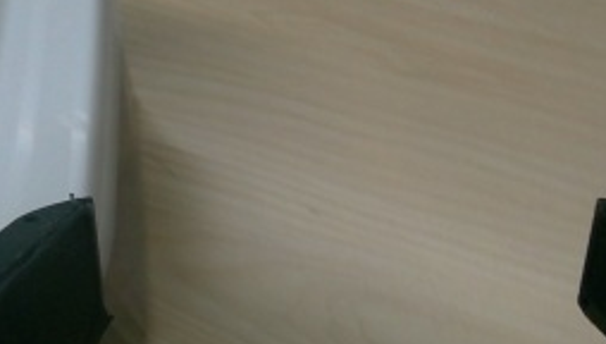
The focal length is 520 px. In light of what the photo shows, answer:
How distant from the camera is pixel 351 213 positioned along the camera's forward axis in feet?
0.89

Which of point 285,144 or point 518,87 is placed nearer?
point 285,144

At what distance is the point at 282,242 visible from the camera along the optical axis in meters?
0.26

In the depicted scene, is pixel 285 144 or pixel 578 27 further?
pixel 578 27

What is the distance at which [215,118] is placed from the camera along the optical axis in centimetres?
30.9

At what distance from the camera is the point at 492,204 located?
275 mm

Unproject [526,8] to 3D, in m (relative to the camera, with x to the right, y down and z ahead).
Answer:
(0.154, -0.113, 0.361)

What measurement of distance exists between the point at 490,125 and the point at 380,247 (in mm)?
104

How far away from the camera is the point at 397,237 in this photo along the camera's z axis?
264 millimetres

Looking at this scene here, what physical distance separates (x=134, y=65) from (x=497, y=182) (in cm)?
23.2

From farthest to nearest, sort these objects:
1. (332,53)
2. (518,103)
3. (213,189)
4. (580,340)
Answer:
(332,53)
(518,103)
(213,189)
(580,340)

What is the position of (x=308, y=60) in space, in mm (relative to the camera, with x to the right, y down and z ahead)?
(4, -71, 334)

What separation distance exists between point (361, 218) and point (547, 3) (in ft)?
0.72

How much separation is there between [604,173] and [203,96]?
0.765 ft

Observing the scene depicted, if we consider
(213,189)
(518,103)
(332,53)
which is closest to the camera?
(213,189)

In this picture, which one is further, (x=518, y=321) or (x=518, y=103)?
(x=518, y=103)

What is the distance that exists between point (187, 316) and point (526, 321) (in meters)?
0.16

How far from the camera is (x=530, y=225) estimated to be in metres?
0.27

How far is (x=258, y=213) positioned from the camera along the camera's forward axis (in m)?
0.27

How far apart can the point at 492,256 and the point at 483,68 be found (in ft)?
0.43

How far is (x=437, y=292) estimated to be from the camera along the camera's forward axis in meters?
0.25

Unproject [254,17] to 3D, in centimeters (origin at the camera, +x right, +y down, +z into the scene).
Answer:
(-3.4, -10.6, 35.8)

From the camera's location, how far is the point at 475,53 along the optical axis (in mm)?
337
